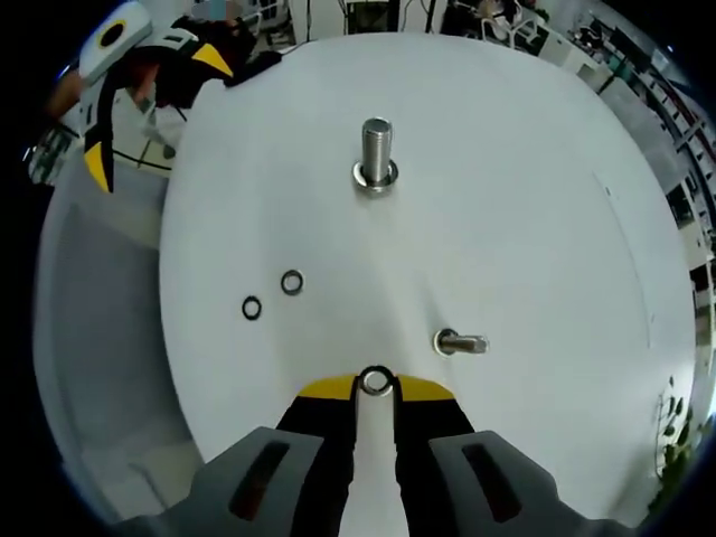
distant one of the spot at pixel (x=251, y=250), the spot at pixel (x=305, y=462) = spot at pixel (x=251, y=250)
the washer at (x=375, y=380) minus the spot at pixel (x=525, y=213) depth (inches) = -2.4
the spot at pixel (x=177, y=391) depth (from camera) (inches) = 5.7
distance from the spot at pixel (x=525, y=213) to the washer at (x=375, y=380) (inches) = 7.7
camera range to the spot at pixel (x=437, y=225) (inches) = 7.1
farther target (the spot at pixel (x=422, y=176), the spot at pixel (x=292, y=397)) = spot at pixel (x=422, y=176)
